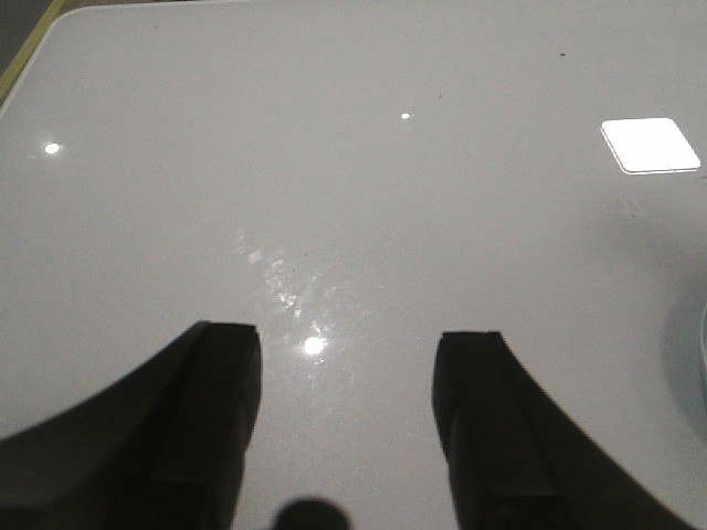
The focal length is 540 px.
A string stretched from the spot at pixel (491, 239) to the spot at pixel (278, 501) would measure 25.5 cm.
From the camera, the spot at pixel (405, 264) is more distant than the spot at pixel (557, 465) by 35.7 cm.
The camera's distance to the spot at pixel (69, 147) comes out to 54.5 cm.
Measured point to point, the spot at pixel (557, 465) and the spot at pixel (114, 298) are 40.6 cm apart.
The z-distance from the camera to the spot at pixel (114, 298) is 42.1 cm.
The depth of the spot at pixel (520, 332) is 39.0 cm.
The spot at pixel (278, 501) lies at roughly 32.1 cm from the camera.
